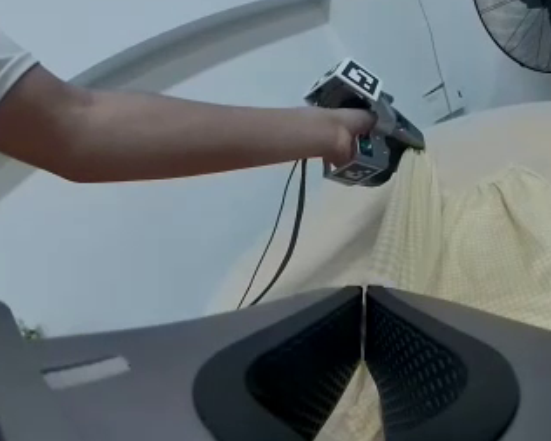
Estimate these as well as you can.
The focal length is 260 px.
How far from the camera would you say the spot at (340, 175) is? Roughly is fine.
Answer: 34 cm
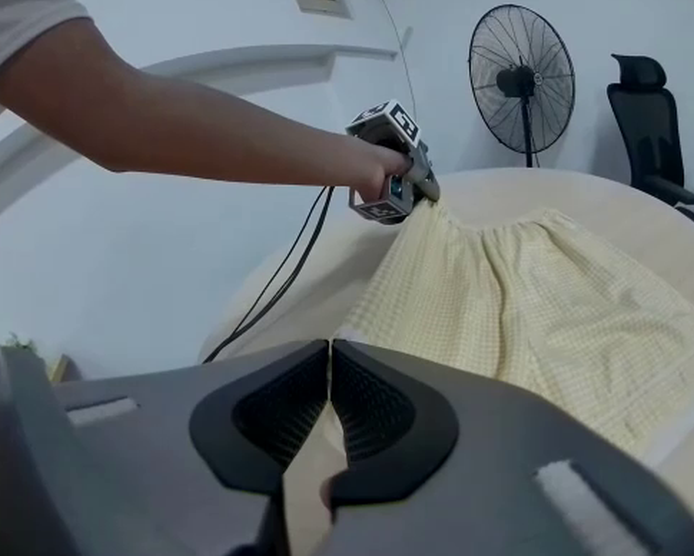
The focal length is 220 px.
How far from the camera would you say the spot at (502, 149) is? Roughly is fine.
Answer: 116 cm
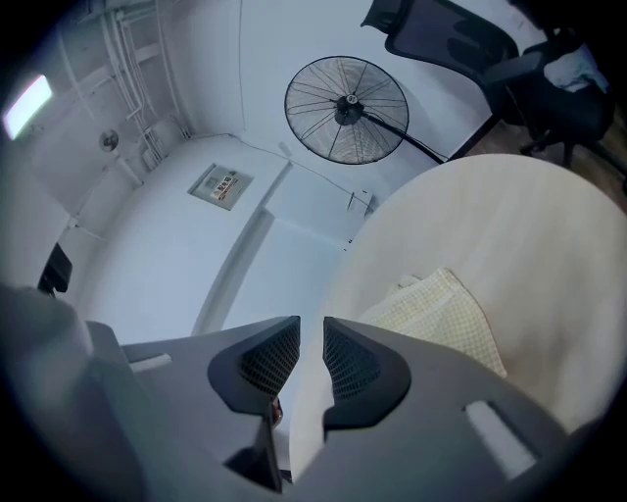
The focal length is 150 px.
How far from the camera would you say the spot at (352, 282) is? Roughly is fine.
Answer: 52 cm
